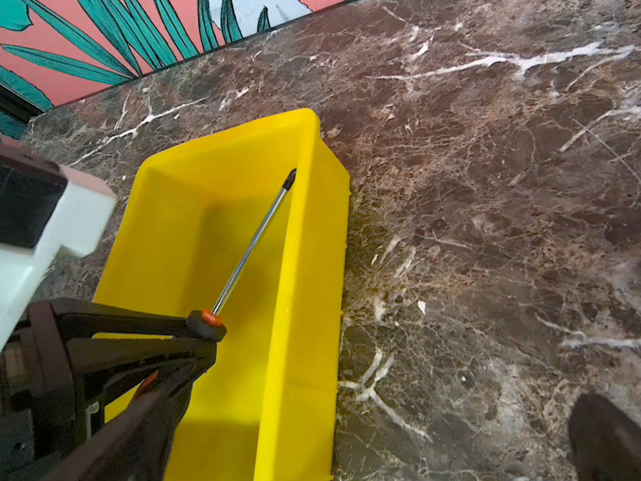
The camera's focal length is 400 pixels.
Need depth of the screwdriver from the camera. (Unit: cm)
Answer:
22.6
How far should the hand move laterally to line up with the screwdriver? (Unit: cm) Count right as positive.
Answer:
-9.0
